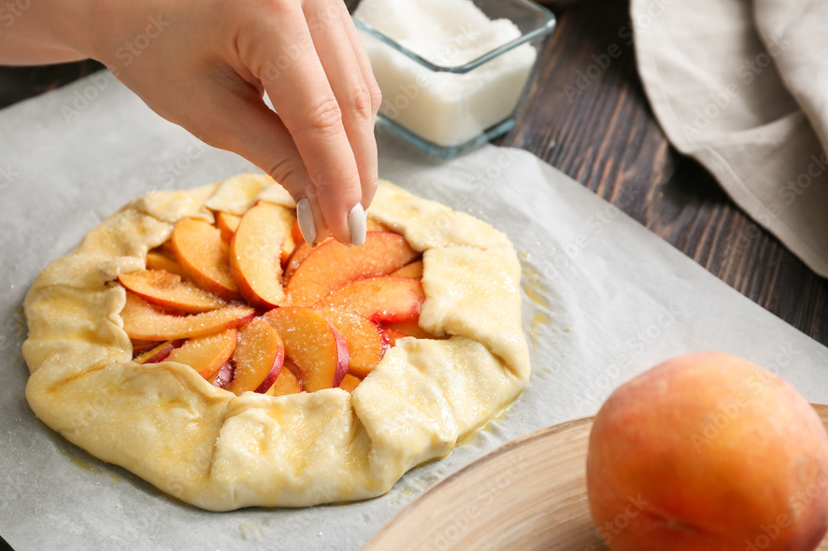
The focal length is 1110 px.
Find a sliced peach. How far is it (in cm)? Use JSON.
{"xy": [347, 265], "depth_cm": 52.6}
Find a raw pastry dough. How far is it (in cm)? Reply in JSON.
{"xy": [259, 425], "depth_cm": 46.3}
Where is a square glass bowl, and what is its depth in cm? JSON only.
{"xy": [451, 86], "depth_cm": 60.1}
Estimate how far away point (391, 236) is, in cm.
54.5
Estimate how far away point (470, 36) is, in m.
0.623
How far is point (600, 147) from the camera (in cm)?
63.8
